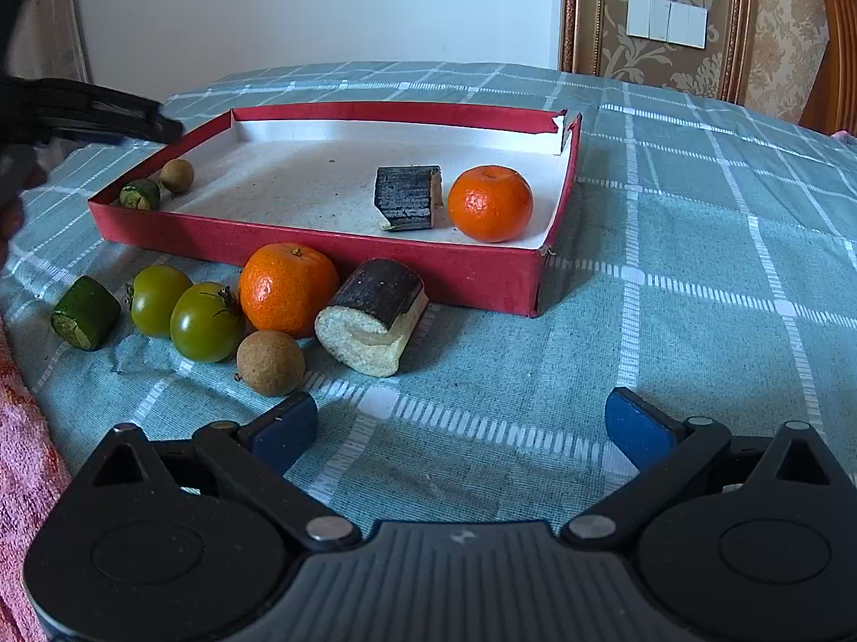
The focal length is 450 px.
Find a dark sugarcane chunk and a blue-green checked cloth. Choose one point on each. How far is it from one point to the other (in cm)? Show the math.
Dark sugarcane chunk: pixel (408, 198), depth ≈ 22.7 cm
Blue-green checked cloth: pixel (676, 310), depth ≈ 19.4 cm
Offset in the image plane ≈ 14.1 cm
Depth offset = 22.7 − 19.4 = 3.3 cm
Straight-line distance = √(offset in the image plane² + depth offset²) = √(14.1² + 3.3²) = 14.5 cm
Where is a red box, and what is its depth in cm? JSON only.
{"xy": [323, 244], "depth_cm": 18.6}
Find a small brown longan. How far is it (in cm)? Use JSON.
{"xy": [178, 174], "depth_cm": 28.5}
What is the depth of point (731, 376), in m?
0.162
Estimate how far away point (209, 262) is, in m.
0.227
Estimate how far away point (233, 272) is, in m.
0.220
